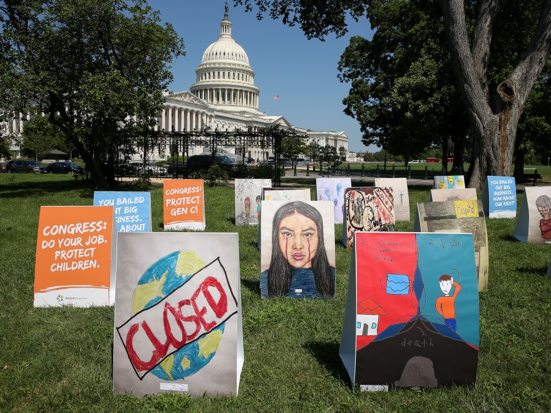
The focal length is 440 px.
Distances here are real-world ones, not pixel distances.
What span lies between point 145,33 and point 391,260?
18.3m

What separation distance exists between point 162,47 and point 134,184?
7.49m

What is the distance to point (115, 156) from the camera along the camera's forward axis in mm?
23516

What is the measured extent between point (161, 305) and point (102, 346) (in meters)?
1.22

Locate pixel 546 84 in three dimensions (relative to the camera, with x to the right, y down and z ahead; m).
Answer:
(13.59, -6.10, 21.94)

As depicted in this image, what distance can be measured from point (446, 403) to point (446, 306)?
682 mm

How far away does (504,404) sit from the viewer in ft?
10.4

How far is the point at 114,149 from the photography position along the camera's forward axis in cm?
2247

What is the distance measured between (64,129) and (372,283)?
757 inches

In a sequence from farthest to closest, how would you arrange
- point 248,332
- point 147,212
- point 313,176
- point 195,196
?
point 313,176
point 195,196
point 147,212
point 248,332

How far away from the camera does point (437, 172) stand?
44.1 m

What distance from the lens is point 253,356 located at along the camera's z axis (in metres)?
3.89

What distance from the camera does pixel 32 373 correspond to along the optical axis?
3.56 meters

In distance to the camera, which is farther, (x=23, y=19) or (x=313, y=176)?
(x=313, y=176)

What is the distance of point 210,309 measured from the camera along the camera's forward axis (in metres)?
3.27

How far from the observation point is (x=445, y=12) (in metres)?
14.7

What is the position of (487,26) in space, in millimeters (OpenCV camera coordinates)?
(7366, -6256, 15227)

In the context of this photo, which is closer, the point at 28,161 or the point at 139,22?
the point at 139,22

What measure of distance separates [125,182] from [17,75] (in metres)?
8.49

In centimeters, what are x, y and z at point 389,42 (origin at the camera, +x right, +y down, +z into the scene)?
(727, -1046, 2788)

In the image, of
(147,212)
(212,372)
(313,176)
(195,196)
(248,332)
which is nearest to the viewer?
(212,372)

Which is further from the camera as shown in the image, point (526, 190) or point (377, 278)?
point (526, 190)

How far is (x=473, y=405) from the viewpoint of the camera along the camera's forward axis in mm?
3123
